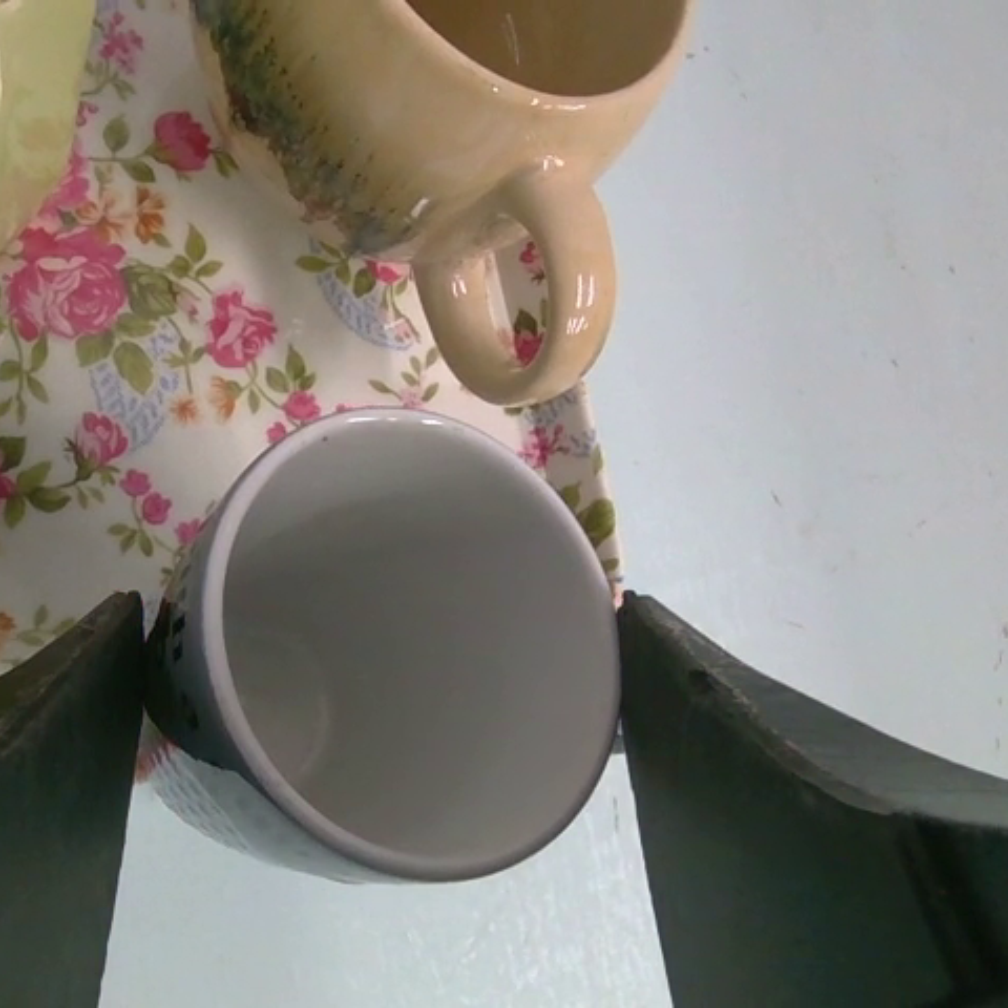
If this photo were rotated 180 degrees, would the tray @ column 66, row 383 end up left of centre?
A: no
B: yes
A
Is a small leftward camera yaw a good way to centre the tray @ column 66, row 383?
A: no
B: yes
B
